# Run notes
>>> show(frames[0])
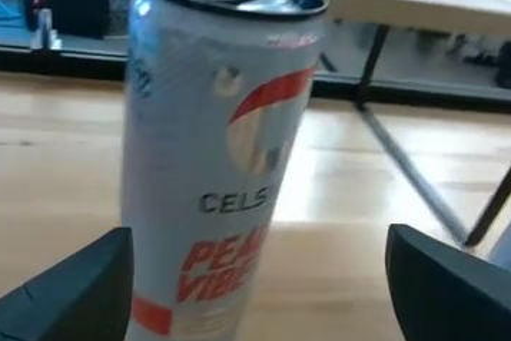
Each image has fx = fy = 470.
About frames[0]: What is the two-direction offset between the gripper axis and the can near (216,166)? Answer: left: 1.0 centimeters and up: 1.1 centimeters
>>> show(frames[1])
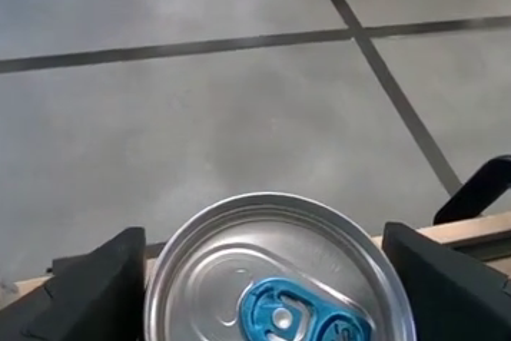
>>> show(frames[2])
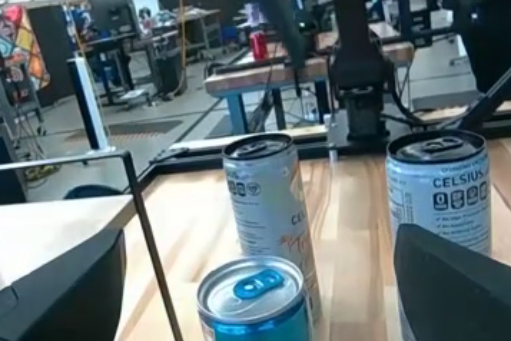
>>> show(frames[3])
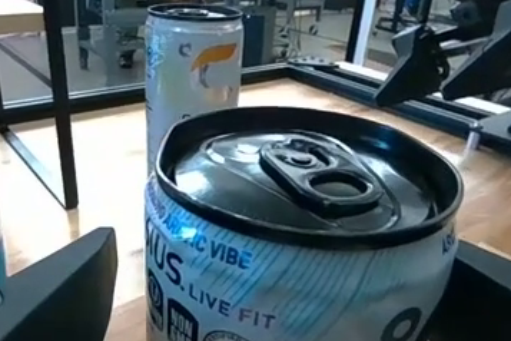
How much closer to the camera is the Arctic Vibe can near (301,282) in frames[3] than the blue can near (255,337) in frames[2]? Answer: 13.5 centimeters
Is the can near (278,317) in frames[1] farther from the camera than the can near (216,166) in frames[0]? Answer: nope
